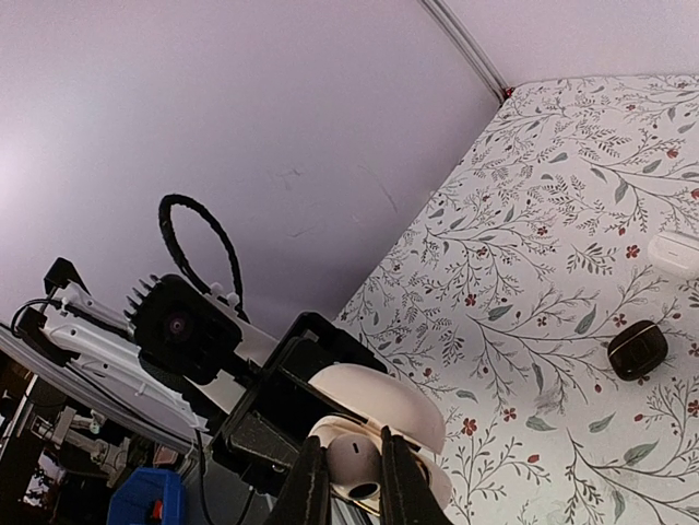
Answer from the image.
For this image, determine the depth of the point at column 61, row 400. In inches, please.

24.6 in from the camera.

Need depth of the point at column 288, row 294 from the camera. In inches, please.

27.1 in from the camera.

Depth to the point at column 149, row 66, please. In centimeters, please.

Estimated at 48.9 cm.

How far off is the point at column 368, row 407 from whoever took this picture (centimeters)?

That's 10.7 cm.

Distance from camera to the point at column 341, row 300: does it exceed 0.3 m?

yes

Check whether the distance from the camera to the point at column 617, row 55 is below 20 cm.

no

